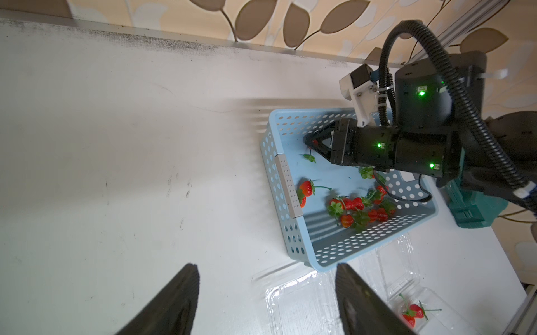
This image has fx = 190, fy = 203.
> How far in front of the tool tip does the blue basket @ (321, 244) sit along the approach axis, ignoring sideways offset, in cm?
16.1
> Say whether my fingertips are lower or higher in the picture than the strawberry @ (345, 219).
Lower
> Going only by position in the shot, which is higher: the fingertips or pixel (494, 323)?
The fingertips
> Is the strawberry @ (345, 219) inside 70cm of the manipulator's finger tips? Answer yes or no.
Yes
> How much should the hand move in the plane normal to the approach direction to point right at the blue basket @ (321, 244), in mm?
right: 90, down: 164
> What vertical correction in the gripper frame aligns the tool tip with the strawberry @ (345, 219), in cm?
down: 14.8
